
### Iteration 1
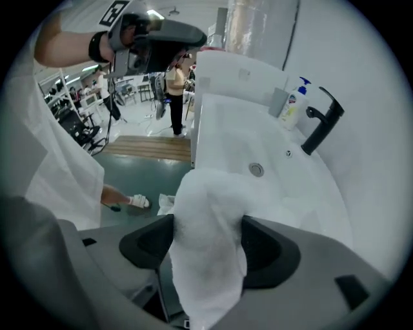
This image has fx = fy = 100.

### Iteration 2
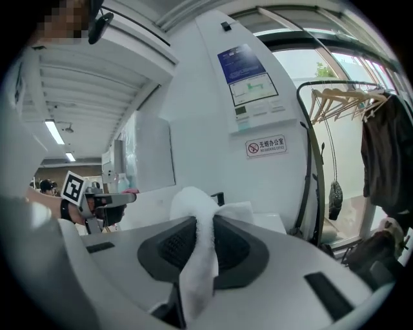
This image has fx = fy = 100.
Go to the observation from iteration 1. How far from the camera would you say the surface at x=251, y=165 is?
Measured from the camera, the surface at x=251, y=165 is 13.3 inches away.
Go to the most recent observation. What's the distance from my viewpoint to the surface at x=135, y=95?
Along the camera's viewing axis, the surface at x=135, y=95 is 52.2 inches out.
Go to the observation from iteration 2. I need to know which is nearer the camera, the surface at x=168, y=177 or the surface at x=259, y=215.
When the surface at x=168, y=177 and the surface at x=259, y=215 are compared by distance to the camera, the closer is the surface at x=259, y=215.
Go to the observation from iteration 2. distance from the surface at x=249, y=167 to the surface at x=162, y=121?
Measured in 3D, the distance from the surface at x=249, y=167 to the surface at x=162, y=121 is 35.6 inches.
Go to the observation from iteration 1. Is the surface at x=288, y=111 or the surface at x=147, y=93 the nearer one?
Of the surface at x=288, y=111 and the surface at x=147, y=93, the one in front from the camera's view is the surface at x=288, y=111.
